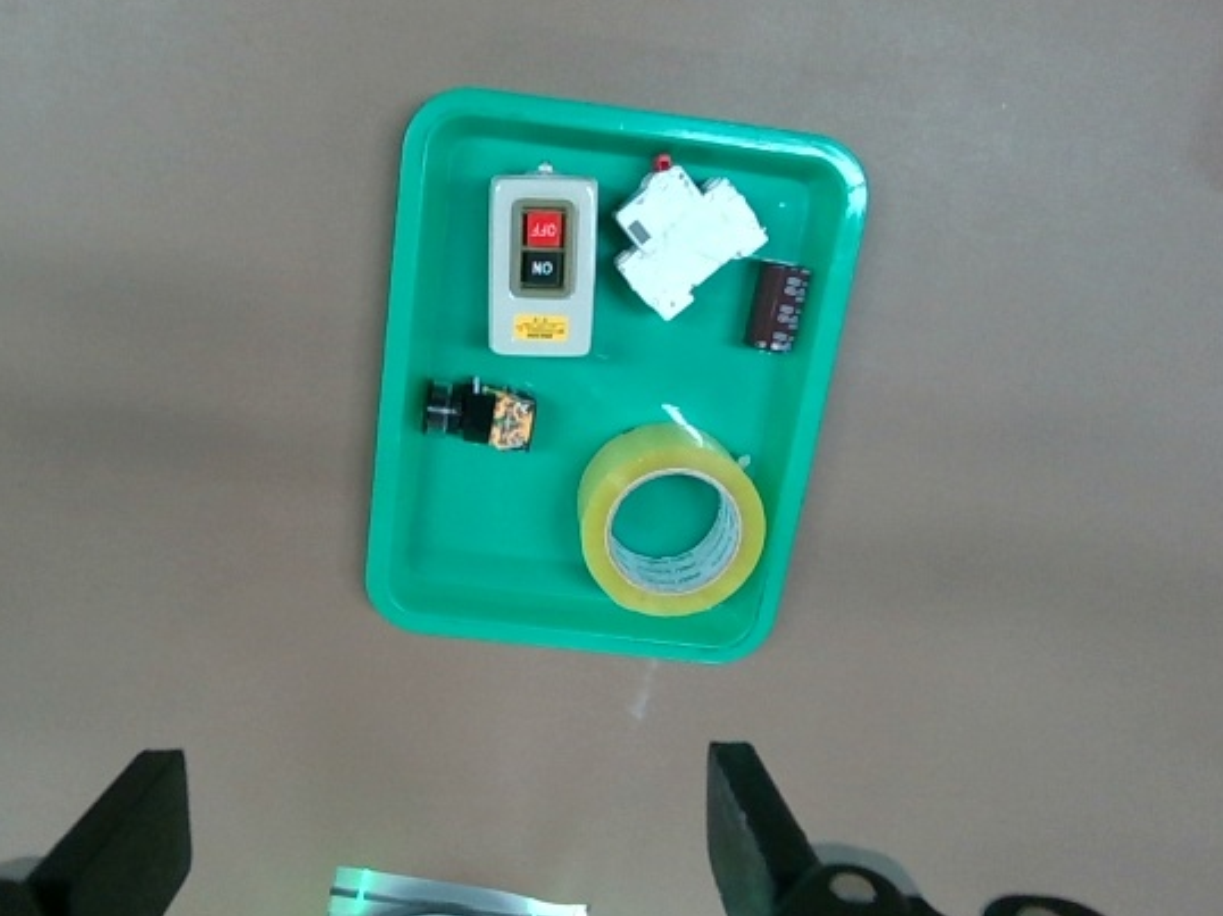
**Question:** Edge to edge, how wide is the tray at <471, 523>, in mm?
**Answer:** 262 millimeters

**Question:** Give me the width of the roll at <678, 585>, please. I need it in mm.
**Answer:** 110 millimeters

